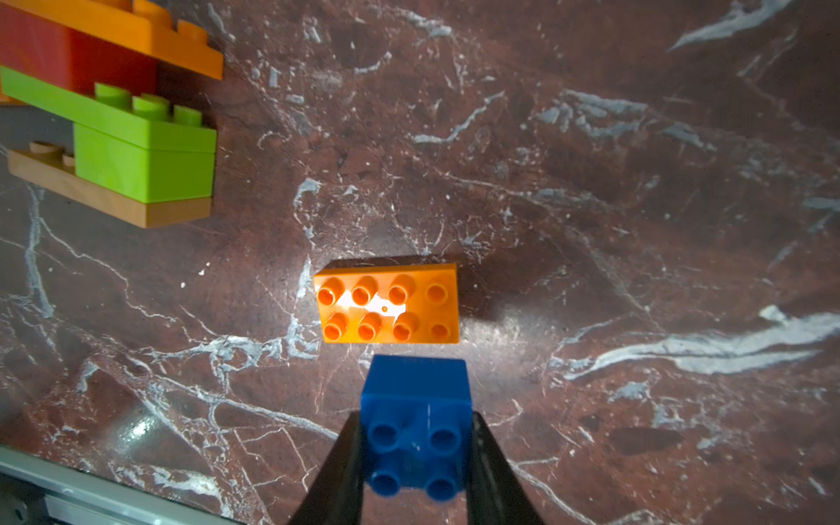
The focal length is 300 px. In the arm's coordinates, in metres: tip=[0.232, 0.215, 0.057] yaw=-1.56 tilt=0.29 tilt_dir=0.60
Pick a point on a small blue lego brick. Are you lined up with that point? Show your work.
Small blue lego brick: at (416, 400)
Going straight down, the gripper lands at: (414, 426)
Offset right in the image ≈ 0.002 m
Offset up in the image ≈ 0.015 m
Image right, in the arm's axes = (cos(yaw), sin(yaw)) = (cos(-1.56), sin(-1.56)) = (0.011, -1.000)
Image up, in the arm's axes = (-sin(yaw), cos(yaw)) = (1.000, 0.011)
Move = offset right × image right + offset up × image up = 0.002 × (0.011, -1.000) + 0.015 × (1.000, 0.011) = (0.015, -0.002) m
Target = tip + move = (0.232, 0.215) + (0.015, -0.002) = (0.247, 0.213) m
Length of the move = √(0.015² + (-0.002)²) = 0.015 m
Lined up (within 0.02 m)? 0.015 < 0.02, so yes
